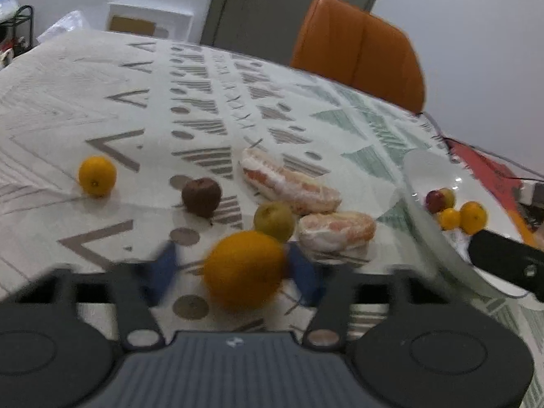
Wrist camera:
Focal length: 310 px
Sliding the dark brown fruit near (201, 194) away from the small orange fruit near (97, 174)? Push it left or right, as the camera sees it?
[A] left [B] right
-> B
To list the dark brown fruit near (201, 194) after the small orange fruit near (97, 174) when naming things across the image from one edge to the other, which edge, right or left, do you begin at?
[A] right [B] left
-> B
